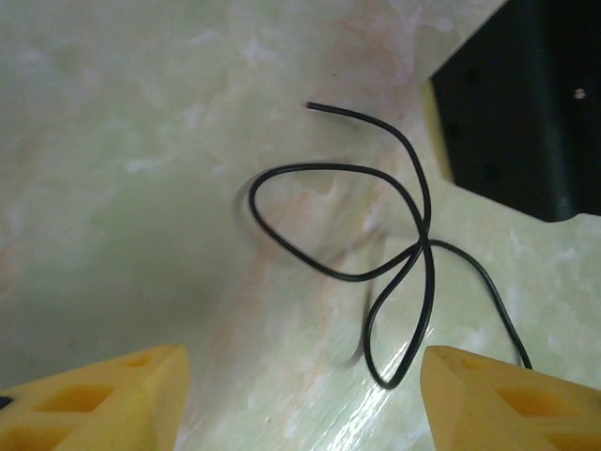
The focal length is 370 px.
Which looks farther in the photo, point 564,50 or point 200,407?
point 200,407

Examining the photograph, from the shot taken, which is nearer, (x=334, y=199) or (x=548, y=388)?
(x=548, y=388)

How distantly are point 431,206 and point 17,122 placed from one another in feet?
0.623

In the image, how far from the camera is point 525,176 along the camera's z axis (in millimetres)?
103

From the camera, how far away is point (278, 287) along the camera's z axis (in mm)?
162

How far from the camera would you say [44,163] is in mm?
148

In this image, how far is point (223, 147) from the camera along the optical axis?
16.8 cm

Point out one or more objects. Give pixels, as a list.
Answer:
- black cable (426,245)

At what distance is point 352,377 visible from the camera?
0.163 meters

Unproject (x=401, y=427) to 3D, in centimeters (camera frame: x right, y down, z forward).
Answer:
(4.5, 9.0, 16.4)

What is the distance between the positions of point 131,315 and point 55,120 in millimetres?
87

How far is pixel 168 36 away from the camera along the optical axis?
6.76 inches

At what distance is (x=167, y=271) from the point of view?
15.2cm

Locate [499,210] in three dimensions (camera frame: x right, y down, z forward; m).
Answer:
(0.109, -0.008, 0.201)

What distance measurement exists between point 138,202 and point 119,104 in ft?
0.147

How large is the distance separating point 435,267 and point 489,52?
0.111 metres

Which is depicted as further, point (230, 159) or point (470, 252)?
point (470, 252)

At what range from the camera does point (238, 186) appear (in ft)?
0.546
